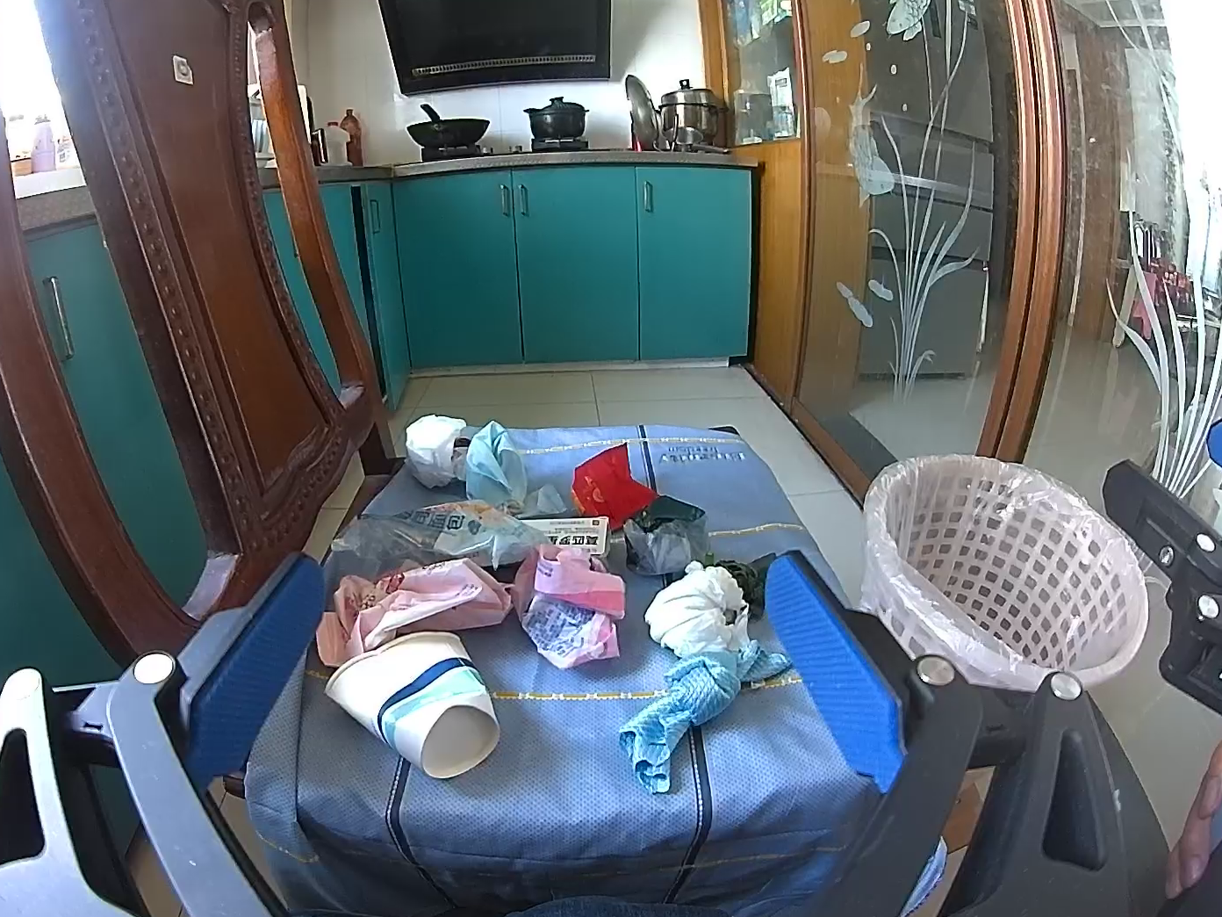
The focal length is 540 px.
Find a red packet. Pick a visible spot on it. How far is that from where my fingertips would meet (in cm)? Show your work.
Where the fingertips would meet: at (542, 544), depth ≈ 13.1 cm
Red packet: at (606, 488), depth ≈ 44.9 cm
Forward = object depth − fingertip depth = 44.9 − 13.1 = 31.8 cm
Right of the fingertips ≈ 5.3 cm
Down from the fingertips ≈ 3.7 cm
Distance = √(forward² + right² + down²) = √(31.8² + 5.3² + 3.7²) = 32.5 cm
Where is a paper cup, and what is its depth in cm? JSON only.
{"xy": [415, 690], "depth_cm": 26.1}
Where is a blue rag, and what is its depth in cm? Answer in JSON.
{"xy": [703, 682], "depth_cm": 24.8}
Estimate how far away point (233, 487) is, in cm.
28.8
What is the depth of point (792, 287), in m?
1.54
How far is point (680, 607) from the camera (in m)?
0.30
